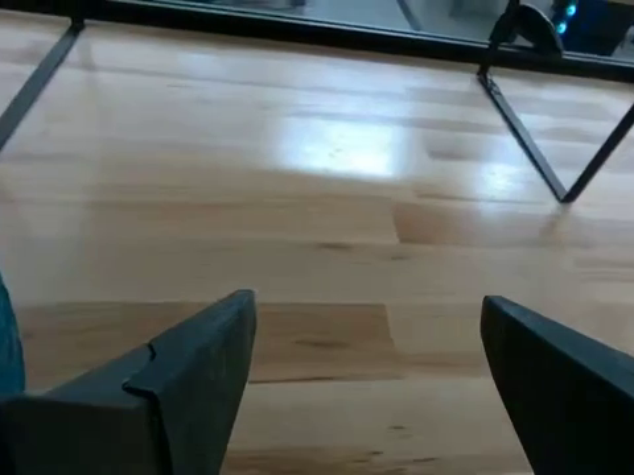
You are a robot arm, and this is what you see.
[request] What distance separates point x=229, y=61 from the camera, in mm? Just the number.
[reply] 392
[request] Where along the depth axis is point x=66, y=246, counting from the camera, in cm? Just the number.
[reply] 23.0
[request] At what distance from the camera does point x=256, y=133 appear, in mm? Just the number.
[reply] 322
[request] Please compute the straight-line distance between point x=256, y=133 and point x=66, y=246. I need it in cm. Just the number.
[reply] 15.1
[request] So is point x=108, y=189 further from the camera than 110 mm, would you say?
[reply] Yep.
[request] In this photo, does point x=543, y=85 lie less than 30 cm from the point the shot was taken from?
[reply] Nope.
